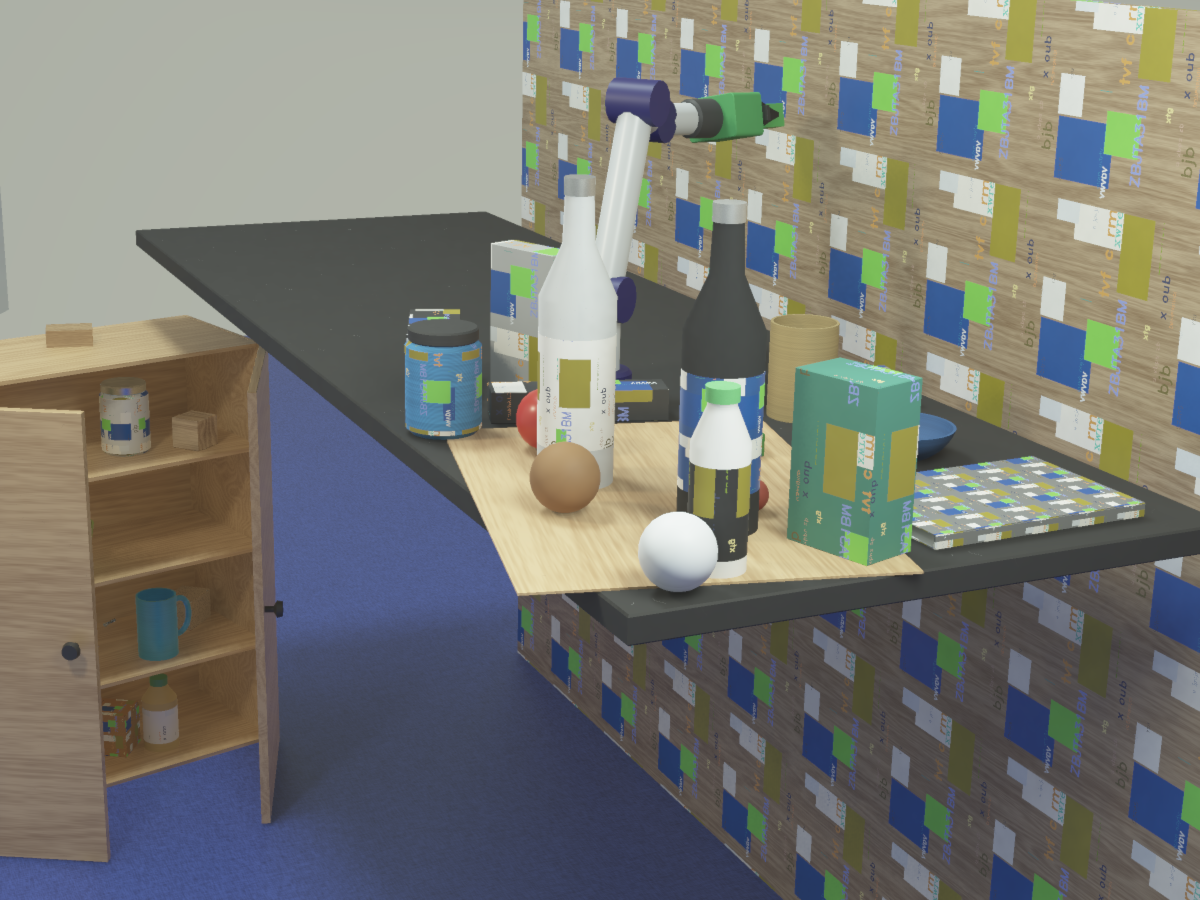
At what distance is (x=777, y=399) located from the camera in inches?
82.73

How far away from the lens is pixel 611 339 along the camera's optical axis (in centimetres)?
181.2

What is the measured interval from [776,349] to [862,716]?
0.697 meters

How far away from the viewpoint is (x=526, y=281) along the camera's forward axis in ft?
7.005

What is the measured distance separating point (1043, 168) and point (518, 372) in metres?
0.634

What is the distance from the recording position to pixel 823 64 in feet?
8.182

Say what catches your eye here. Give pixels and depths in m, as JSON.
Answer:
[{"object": "bottle", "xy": [722, 476], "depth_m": 1.583}, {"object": "ball", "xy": [677, 552], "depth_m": 1.539}]

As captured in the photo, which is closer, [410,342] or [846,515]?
[846,515]

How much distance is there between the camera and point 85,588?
2.767m

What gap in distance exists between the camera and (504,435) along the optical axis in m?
2.018

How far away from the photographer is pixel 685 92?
2853mm

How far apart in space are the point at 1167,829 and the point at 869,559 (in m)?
0.620

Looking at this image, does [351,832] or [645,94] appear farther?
[351,832]

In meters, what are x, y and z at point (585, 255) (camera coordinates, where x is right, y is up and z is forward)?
(-0.014, 0.185, 1.789)

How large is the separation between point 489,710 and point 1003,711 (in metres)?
1.384

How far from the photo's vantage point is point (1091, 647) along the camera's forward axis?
2.113 meters

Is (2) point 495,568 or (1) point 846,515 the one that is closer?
(1) point 846,515

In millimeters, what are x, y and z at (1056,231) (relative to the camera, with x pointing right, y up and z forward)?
(507, 243, 2094)
